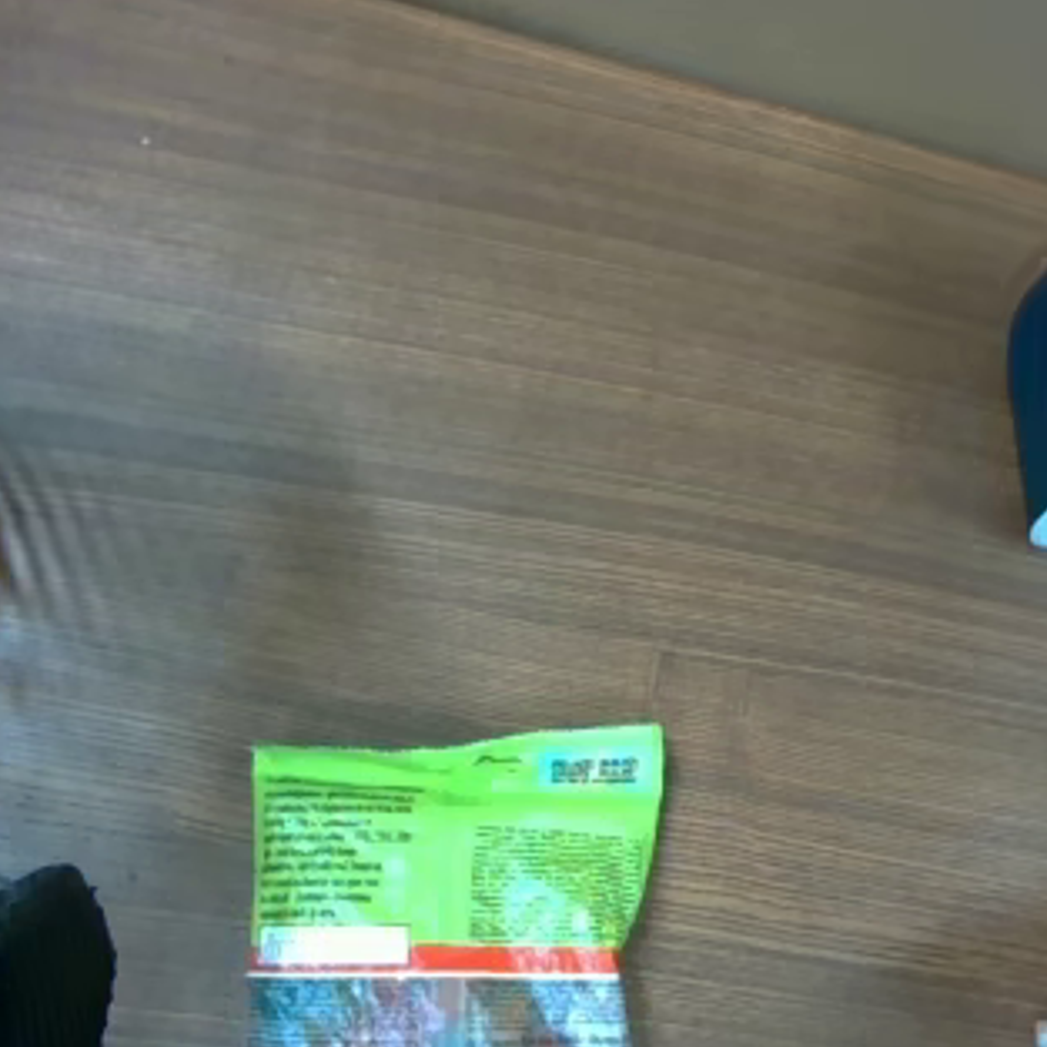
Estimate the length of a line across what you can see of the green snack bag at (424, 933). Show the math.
Real size ≈ 12.0 cm
Opposite edges: (252, 933), (623, 933)
Apparent size = 623 - 252 = 371 px
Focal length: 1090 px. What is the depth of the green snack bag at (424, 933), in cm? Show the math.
Distance from the camera = focal length × real size / apparent size = 1090 × 12.0 / 371 = 35.3 cm
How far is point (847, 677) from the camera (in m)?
0.44
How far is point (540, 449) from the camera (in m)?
0.45
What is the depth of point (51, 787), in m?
0.37
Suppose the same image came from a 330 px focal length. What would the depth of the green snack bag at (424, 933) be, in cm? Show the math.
Distance from the camera = focal length × real size / apparent size = 330 × 12.0 / 371 = 10.7 cm
